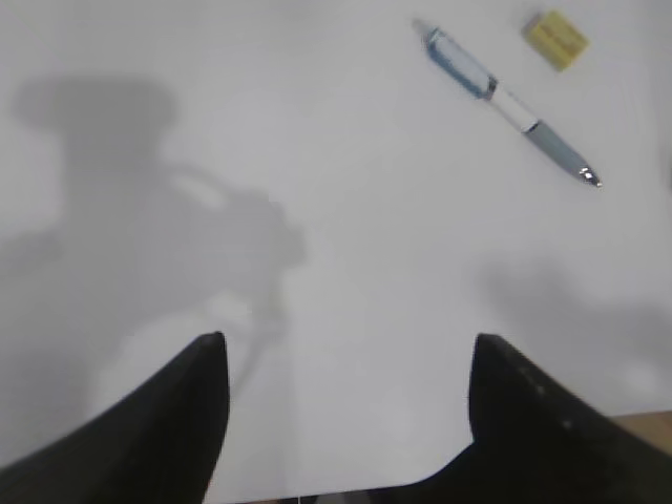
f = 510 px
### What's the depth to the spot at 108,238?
The spot at 108,238 sits 278 millimeters from the camera.

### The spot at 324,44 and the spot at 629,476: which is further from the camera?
Out of the spot at 324,44 and the spot at 629,476, the one further from the camera is the spot at 324,44.

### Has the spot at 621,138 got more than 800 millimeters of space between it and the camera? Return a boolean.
False

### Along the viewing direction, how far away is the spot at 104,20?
Looking through the camera, the spot at 104,20 is about 293 millimeters away.

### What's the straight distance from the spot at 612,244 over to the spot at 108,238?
Between the spot at 612,244 and the spot at 108,238, the distance is 291 millimeters.

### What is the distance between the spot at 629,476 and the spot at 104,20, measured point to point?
From the spot at 629,476 to the spot at 104,20 it is 320 millimeters.

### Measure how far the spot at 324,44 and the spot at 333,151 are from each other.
The spot at 324,44 and the spot at 333,151 sit about 65 millimeters from each other.

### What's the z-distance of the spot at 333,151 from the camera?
Judging by eye, the spot at 333,151 is 300 millimeters from the camera.

